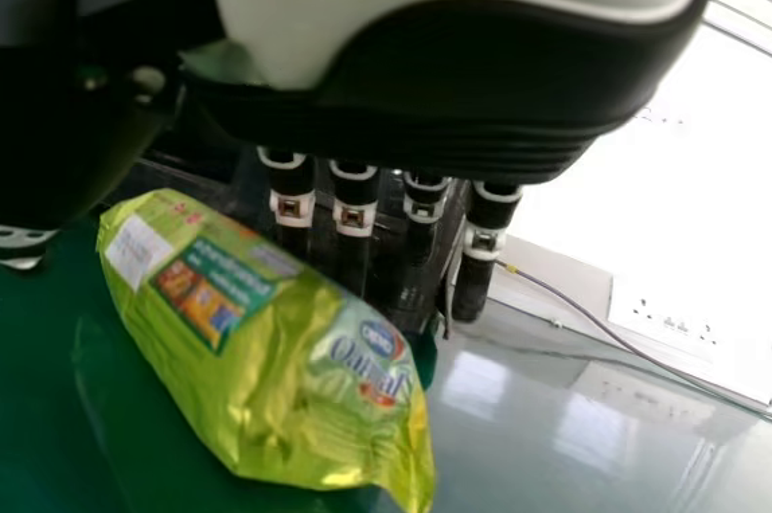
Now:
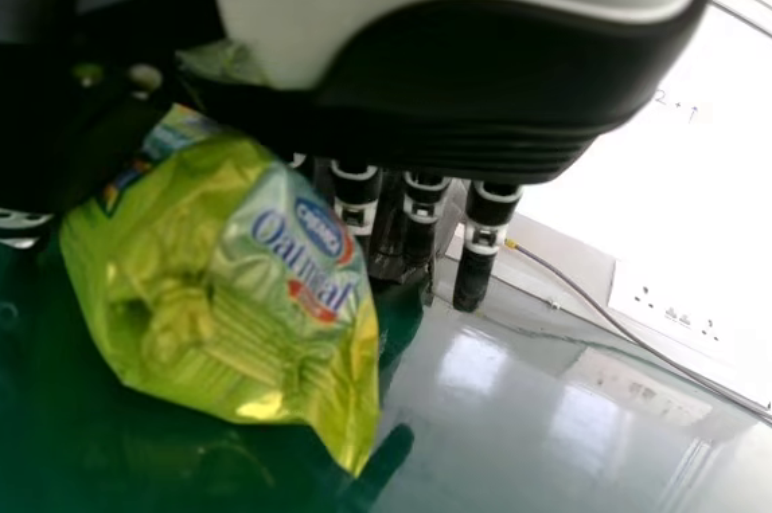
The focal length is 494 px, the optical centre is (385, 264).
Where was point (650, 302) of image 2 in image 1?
[648, 314]
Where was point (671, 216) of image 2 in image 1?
[663, 228]
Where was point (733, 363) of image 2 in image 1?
[732, 364]
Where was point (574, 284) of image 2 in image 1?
[574, 301]
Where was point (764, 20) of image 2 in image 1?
[740, 29]
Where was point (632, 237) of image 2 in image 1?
[627, 251]
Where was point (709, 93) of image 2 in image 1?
[691, 105]
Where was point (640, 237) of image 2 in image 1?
[634, 250]
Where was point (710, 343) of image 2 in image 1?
[709, 347]
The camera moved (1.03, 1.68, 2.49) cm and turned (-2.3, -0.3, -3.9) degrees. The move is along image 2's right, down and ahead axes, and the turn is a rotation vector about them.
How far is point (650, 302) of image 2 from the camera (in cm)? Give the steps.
Match in image 1: (648, 314)
Lens distortion: too large to triangulate
Estimated depth ~ 61.5 cm
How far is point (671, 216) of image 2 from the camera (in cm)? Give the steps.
Match in image 1: (663, 228)
Lens distortion: too large to triangulate
Estimated depth ~ 65.2 cm
